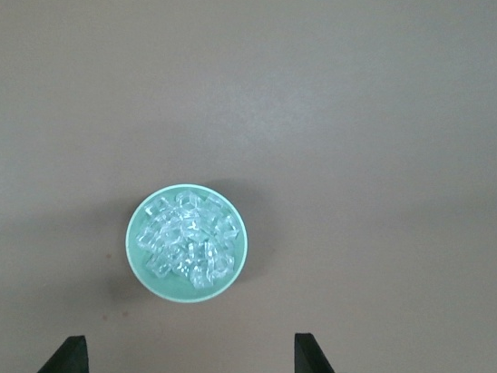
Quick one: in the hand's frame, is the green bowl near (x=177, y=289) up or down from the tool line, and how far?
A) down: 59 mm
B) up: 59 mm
A
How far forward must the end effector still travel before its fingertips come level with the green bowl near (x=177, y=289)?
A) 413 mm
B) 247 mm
B
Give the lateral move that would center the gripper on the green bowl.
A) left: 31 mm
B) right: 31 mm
A
